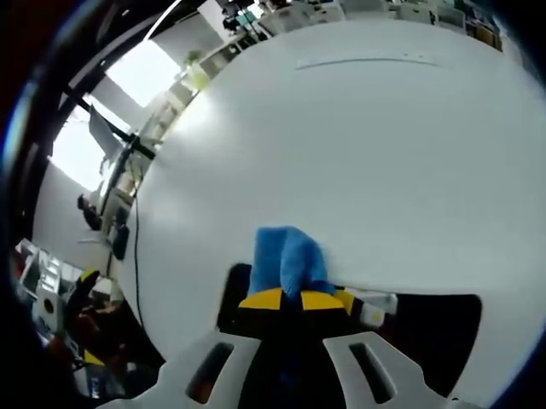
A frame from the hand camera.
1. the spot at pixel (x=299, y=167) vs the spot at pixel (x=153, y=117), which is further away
the spot at pixel (x=153, y=117)
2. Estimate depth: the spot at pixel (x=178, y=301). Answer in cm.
18.5 cm
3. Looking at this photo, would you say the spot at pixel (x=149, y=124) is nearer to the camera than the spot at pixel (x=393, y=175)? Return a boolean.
false
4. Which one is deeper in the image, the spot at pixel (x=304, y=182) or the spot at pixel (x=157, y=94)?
the spot at pixel (x=157, y=94)
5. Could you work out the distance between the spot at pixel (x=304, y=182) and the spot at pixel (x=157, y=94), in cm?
477.7 cm
